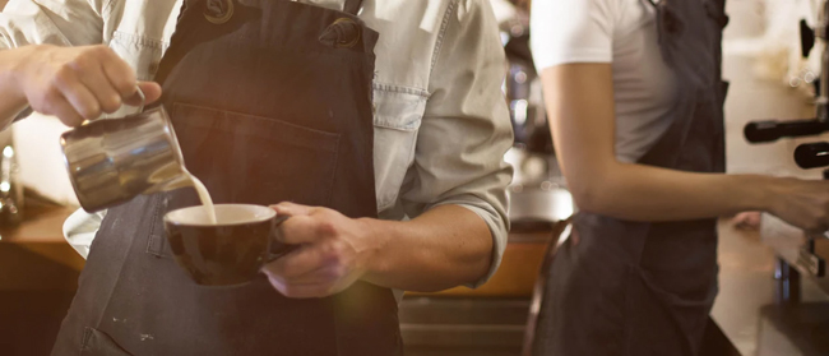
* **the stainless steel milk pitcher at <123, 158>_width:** 10.7 centimetres.
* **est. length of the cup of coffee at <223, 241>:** 11.0 centimetres.
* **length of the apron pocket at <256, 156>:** 17.8 centimetres.
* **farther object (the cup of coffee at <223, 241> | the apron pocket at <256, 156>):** The apron pocket.
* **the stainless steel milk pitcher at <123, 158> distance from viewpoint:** 107.3 centimetres.
